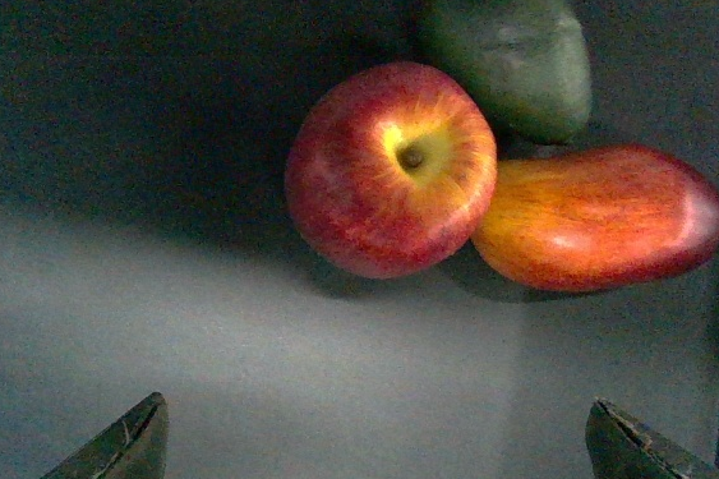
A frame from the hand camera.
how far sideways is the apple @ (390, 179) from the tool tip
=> right: 0.011 m
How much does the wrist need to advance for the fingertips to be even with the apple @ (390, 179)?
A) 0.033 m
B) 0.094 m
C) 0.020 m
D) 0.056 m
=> B)
